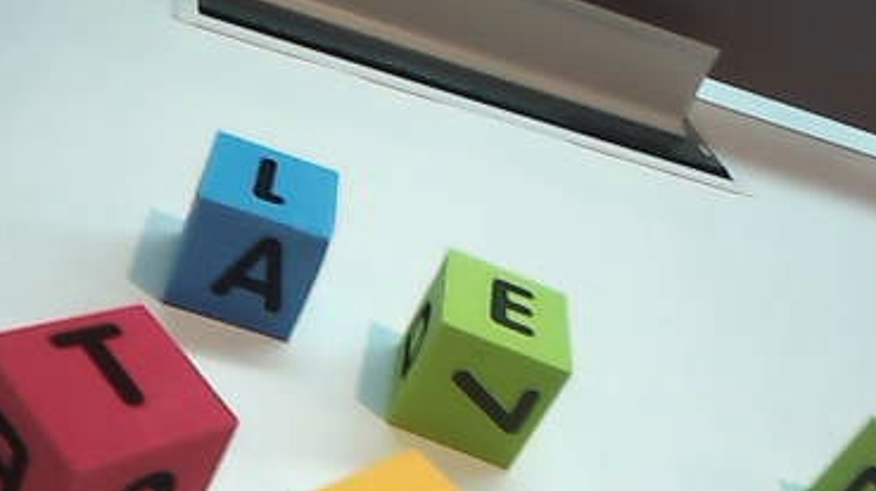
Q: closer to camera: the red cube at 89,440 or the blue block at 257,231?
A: The red cube.
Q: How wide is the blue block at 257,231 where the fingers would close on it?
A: Approximately 49mm.
